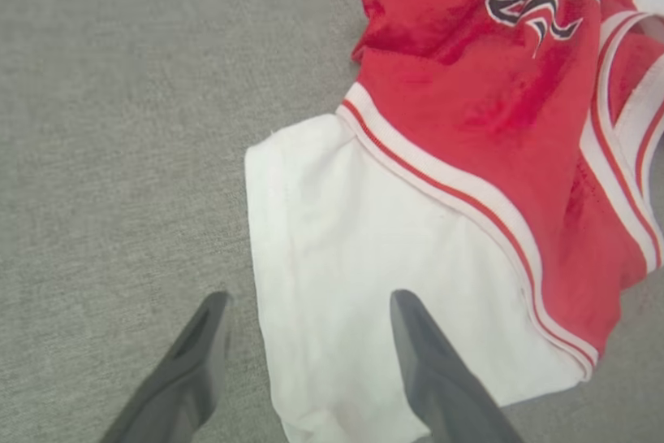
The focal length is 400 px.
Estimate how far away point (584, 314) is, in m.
0.17
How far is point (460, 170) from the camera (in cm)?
17.5
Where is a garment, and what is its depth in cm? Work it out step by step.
Position in the image: (456, 192)
Opposite edges: (300, 123), (618, 305)
Span in pixels = √((618 - 300)² + (305 - 123)²) = 366 px
True span ≈ 16.0 cm
Depth = focal length · true span / span in pixels = 400 · 16.0 / 366 = 17.5 cm
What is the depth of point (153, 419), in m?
0.07
